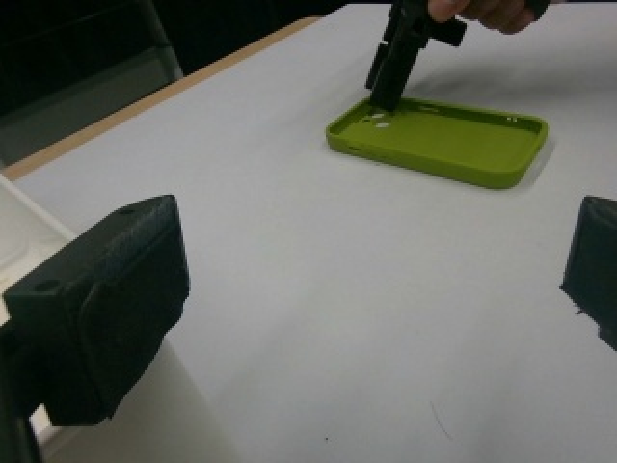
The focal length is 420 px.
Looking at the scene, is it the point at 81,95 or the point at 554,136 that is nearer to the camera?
the point at 554,136

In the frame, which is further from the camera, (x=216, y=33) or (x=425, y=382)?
(x=216, y=33)

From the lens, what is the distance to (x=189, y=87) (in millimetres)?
508

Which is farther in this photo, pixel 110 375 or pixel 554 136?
pixel 554 136

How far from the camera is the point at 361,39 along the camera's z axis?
1.722 ft

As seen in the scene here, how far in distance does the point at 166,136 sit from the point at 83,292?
1.239 feet

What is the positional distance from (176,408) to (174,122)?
32.2 centimetres

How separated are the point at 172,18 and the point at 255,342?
7.681 feet

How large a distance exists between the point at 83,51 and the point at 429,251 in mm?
1892

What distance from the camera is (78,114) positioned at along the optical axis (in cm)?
168.1

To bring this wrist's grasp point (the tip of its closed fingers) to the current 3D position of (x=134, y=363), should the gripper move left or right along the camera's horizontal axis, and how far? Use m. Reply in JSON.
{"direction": "left", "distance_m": 0.045}

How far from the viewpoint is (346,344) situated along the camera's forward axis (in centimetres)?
19.4

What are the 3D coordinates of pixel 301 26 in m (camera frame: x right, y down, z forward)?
(-0.010, -0.333, 0.680)

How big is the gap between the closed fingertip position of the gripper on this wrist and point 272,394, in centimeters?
11.1

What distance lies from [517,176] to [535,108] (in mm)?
107

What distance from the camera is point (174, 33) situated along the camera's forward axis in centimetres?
218.6

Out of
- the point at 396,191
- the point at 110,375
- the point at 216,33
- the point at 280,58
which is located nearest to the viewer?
the point at 110,375

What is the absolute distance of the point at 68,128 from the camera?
167.3 centimetres

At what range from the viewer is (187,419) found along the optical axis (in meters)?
0.181

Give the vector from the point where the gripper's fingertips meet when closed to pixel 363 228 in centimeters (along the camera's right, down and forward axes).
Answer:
(1.9, 0.3, 14.6)

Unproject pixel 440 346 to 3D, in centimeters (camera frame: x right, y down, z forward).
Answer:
(5.9, 5.1, 18.2)

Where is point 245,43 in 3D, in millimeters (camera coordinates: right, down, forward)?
(-364, -1109, 2508)

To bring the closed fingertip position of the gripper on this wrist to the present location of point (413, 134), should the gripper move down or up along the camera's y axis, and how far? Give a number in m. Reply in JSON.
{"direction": "up", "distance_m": 0.072}

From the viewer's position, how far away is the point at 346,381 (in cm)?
18.0

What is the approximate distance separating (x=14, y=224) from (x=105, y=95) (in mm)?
1649

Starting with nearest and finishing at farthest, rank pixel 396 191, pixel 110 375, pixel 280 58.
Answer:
pixel 110 375
pixel 396 191
pixel 280 58

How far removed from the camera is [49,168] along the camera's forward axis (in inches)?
16.17
